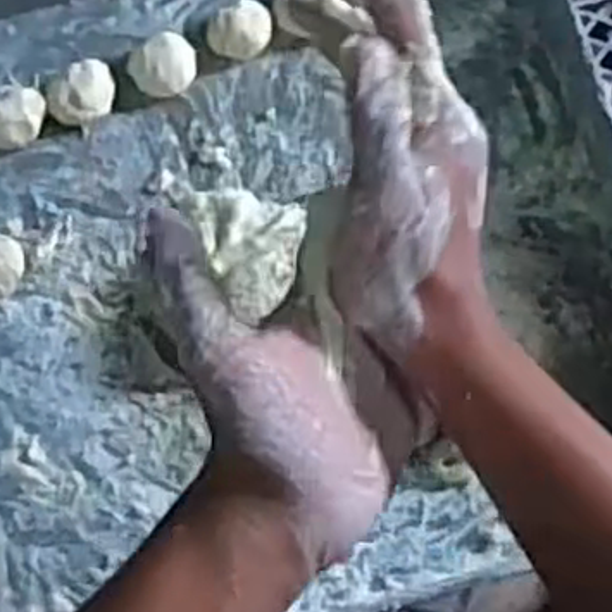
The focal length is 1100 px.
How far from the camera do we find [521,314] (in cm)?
70.6

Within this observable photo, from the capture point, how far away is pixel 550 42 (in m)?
0.745

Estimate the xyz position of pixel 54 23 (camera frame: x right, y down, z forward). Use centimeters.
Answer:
(-17.4, -19.5, 75.4)

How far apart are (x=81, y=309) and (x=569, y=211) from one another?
322mm

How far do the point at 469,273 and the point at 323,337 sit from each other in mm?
62

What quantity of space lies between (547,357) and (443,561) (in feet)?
0.477

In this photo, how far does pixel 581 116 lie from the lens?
2.407 ft

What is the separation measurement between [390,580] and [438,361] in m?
0.284

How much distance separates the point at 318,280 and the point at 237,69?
356 mm

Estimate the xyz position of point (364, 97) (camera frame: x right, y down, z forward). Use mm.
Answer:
(20, -72, 384)

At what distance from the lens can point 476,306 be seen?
0.430 meters

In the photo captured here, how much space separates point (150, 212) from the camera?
0.717 metres

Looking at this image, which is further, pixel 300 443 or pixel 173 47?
pixel 173 47

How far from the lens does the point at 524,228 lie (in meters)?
0.719

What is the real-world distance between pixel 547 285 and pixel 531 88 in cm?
13.5

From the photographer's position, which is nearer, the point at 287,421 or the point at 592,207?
the point at 287,421

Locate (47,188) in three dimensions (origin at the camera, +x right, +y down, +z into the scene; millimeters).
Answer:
(-172, -78, 723)

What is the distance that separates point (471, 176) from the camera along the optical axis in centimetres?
42.7

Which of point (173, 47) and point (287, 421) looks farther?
point (173, 47)

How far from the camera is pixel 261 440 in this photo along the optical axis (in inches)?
15.26

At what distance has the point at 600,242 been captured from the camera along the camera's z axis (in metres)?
0.709
